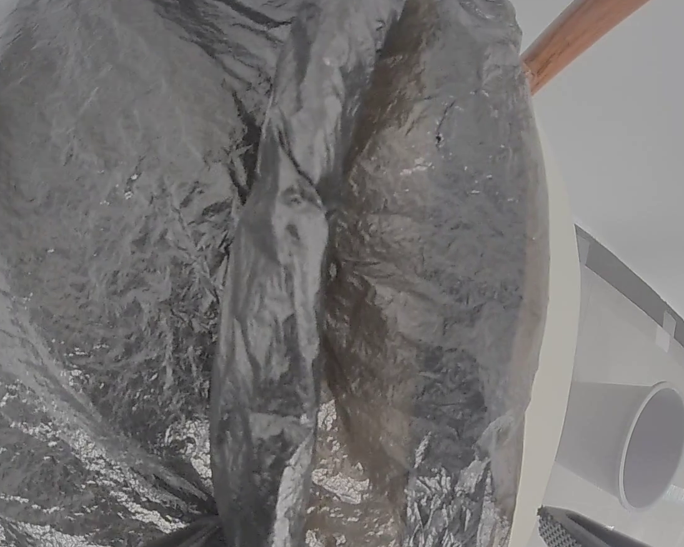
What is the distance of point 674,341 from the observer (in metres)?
0.641

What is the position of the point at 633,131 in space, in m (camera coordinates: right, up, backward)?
(0.373, 0.219, -0.329)

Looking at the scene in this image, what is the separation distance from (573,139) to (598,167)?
64 mm

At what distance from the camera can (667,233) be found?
415 mm

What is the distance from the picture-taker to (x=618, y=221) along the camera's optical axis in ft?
1.571

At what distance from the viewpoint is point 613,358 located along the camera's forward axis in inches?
22.45

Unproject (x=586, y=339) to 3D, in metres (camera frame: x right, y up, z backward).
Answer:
(0.514, -0.114, -0.559)

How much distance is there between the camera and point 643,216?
42.8 centimetres

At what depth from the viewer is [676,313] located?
0.552 metres

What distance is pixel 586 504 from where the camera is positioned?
1.621 ft

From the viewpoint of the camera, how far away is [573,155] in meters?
0.432

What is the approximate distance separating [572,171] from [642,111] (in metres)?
0.167

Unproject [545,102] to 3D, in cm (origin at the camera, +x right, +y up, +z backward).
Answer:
(26.5, 25.2, -38.6)

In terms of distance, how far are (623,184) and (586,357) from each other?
14.28 inches

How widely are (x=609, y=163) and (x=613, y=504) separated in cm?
81.4

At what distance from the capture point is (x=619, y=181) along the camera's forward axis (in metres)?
0.410

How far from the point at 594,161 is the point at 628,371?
52.8 centimetres
